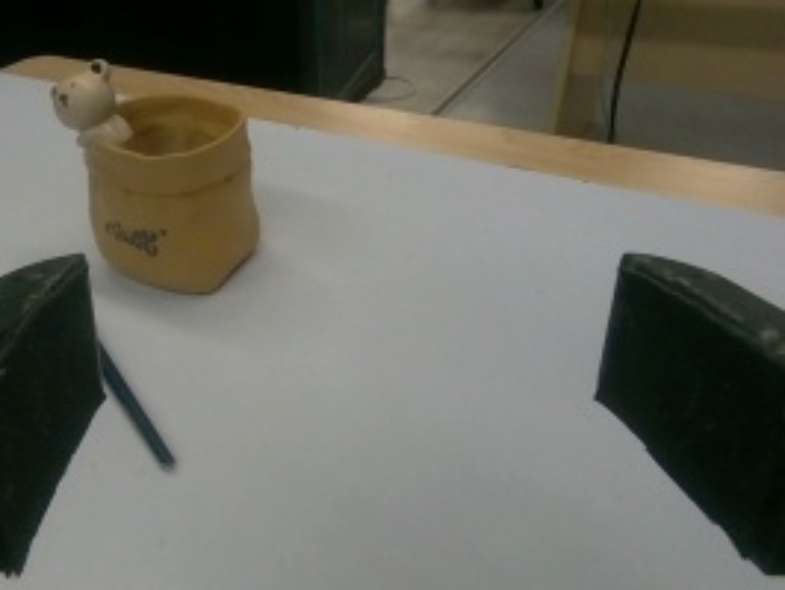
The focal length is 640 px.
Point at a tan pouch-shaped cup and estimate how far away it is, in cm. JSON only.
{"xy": [175, 216], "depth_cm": 29.1}
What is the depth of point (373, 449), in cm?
24.2
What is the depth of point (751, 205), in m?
0.39
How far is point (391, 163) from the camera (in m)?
0.42
